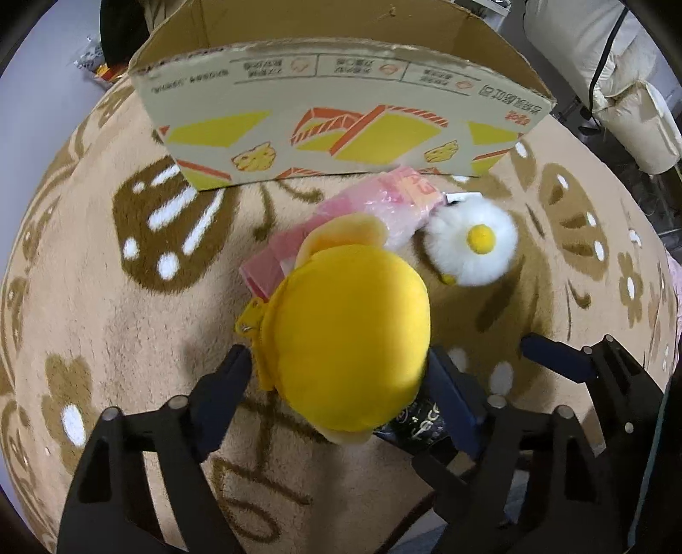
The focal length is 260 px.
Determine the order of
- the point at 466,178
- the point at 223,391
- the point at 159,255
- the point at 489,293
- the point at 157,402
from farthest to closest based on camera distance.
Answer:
1. the point at 466,178
2. the point at 489,293
3. the point at 159,255
4. the point at 157,402
5. the point at 223,391

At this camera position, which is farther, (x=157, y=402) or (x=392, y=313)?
(x=157, y=402)

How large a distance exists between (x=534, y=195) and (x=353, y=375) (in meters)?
0.260

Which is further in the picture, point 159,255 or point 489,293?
point 489,293

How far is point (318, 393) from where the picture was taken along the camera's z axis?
4.08 inches

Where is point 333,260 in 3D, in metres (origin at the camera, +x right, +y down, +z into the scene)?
(-0.002, -0.007, 0.107)

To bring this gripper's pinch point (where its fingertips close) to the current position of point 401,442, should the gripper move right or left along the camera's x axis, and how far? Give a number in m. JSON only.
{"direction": "right", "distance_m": 0.037}

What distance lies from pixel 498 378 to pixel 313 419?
14.4cm

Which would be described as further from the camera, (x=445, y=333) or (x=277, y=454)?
(x=445, y=333)

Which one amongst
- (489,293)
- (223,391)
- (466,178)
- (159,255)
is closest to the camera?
(223,391)

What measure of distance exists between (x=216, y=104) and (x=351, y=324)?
0.116 meters

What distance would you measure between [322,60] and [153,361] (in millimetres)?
190

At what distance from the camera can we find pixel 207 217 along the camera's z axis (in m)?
0.163

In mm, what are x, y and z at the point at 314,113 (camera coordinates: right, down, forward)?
(-12, -83, 114)

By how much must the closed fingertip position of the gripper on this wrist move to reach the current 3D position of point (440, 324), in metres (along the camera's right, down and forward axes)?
(0.069, -0.004, 0.035)

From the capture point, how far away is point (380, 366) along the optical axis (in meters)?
0.101

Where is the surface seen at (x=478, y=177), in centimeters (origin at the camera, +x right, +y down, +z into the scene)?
(12.8, -9.1, 20.1)

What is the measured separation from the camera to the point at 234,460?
4.91 inches

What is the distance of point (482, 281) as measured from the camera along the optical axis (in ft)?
0.472

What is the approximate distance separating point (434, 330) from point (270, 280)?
0.360ft

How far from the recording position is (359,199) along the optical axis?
0.146 metres

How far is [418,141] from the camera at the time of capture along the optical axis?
147mm

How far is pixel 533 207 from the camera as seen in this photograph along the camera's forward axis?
0.203 metres

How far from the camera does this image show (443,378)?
3.46 inches

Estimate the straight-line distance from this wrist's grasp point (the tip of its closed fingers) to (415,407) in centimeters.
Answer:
5.9

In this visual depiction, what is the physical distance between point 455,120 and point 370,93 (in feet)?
0.195

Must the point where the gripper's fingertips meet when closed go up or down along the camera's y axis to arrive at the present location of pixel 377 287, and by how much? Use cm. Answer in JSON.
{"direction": "up", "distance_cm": 3.1}
